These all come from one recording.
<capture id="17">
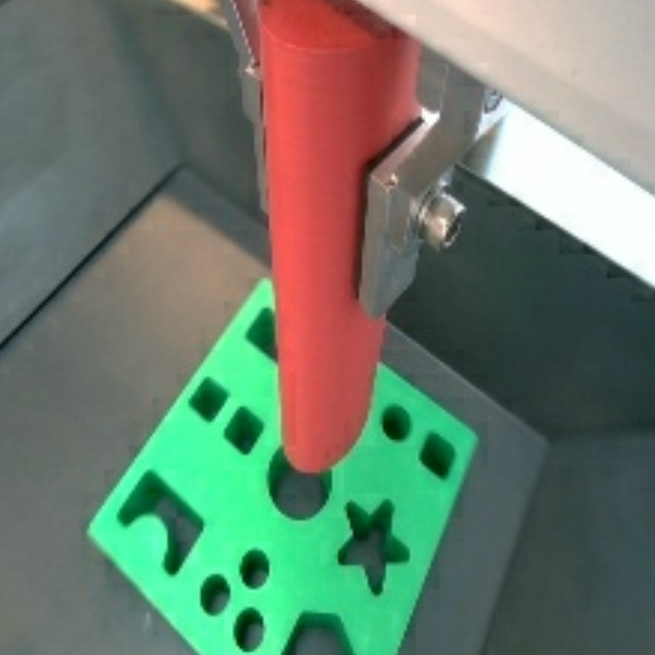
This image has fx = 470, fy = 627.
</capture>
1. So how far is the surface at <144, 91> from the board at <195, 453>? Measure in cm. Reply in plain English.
It comes to 36.4 cm.
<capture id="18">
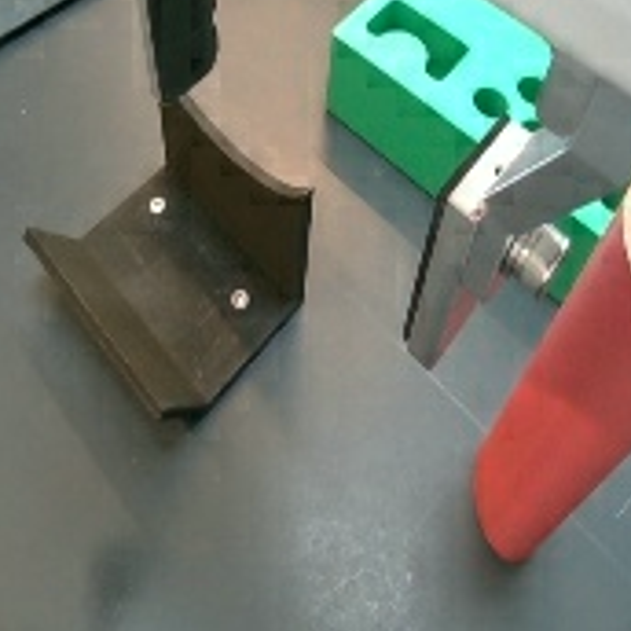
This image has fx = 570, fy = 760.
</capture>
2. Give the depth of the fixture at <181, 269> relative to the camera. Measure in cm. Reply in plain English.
Approximately 33.9 cm.
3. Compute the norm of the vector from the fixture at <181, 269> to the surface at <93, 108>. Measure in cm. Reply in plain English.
approx 13.7 cm
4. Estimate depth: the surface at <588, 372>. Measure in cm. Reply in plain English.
Roughly 20.1 cm from the viewpoint.
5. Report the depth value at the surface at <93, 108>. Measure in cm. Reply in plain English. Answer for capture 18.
Somewhere near 40.0 cm.
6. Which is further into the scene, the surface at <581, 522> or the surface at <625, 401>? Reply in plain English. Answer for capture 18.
The surface at <581, 522> is the more distant one.
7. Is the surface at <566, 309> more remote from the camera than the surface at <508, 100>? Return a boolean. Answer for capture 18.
false
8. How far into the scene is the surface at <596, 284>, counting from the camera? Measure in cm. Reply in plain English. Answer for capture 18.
Approximately 19.5 cm.
